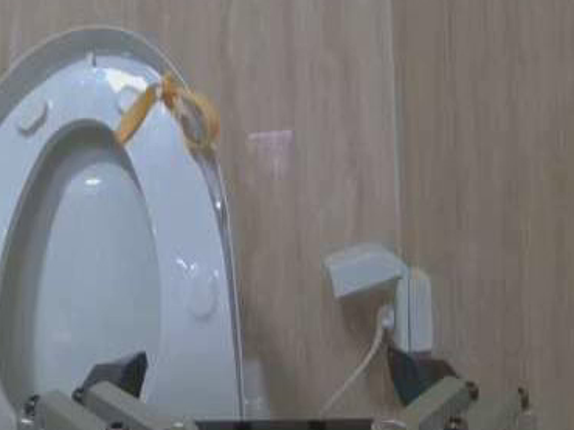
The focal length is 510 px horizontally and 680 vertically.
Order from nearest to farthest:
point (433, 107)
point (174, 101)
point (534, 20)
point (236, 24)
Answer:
1. point (534, 20)
2. point (174, 101)
3. point (433, 107)
4. point (236, 24)

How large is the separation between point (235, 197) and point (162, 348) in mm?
395

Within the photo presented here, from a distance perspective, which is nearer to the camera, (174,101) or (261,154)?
(174,101)

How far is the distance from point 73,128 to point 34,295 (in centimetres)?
16.7

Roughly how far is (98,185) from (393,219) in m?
0.539

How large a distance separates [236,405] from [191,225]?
0.528 feet

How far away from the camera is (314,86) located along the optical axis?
3.040ft

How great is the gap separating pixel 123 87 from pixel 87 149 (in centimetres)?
7.6

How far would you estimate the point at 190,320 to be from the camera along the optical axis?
0.555 meters

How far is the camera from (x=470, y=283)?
0.661 metres

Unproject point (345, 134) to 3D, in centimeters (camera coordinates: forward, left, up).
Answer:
(93.5, -10.5, 11.3)

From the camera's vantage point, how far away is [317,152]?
93.3 cm

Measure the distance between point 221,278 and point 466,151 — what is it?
1.100ft

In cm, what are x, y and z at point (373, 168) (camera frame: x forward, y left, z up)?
(94.2, -15.7, 6.6)

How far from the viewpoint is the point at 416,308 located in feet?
2.652

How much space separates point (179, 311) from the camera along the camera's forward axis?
558mm

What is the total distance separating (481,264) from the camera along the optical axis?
63.0 cm

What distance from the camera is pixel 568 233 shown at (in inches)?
18.19

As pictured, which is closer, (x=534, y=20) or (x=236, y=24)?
(x=534, y=20)

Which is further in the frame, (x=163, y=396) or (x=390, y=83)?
(x=390, y=83)

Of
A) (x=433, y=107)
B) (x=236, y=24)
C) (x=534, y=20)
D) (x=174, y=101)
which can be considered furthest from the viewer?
(x=236, y=24)

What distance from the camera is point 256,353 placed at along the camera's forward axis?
929mm

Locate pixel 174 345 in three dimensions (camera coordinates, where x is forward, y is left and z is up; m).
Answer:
(0.552, 0.125, -0.107)
